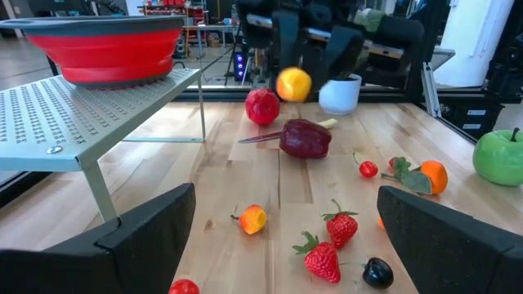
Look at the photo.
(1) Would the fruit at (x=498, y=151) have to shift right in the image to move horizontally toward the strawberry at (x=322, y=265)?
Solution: no
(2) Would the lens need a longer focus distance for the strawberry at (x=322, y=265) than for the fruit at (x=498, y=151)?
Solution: no
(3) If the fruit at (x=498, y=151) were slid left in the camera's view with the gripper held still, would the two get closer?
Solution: yes
